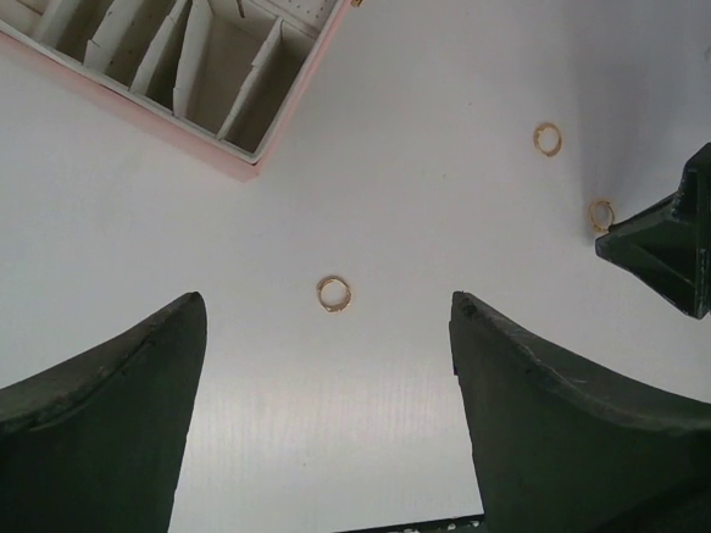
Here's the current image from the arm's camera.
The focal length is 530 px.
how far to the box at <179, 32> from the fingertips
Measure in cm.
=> 15.1
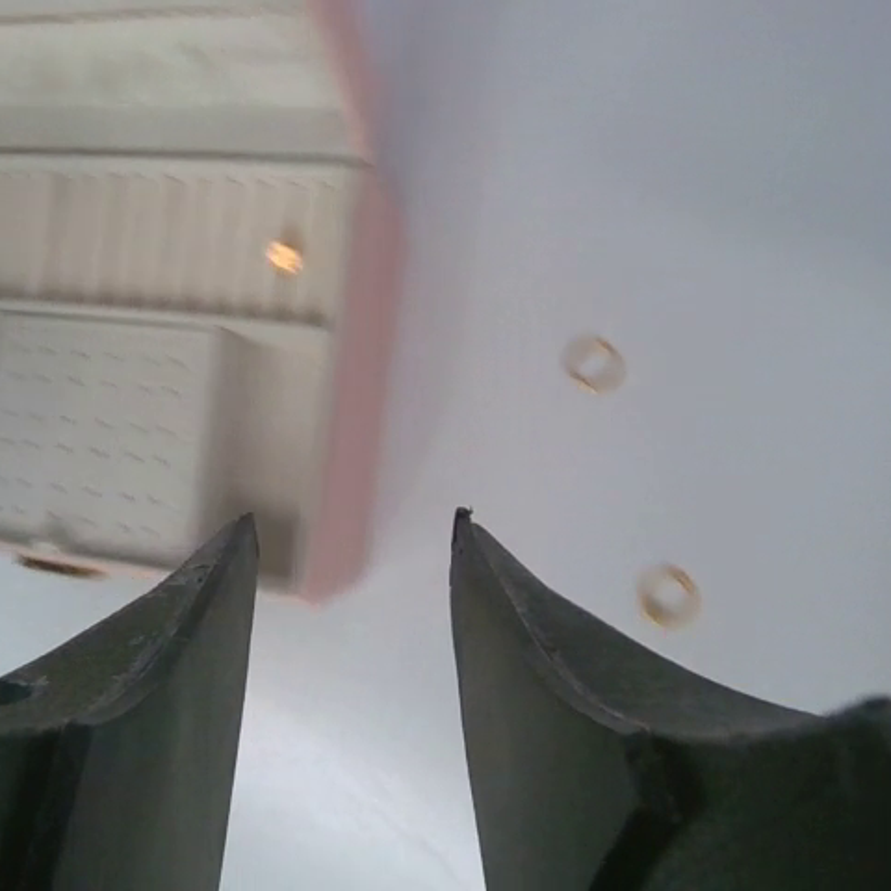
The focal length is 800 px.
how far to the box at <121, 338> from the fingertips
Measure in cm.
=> 21.4
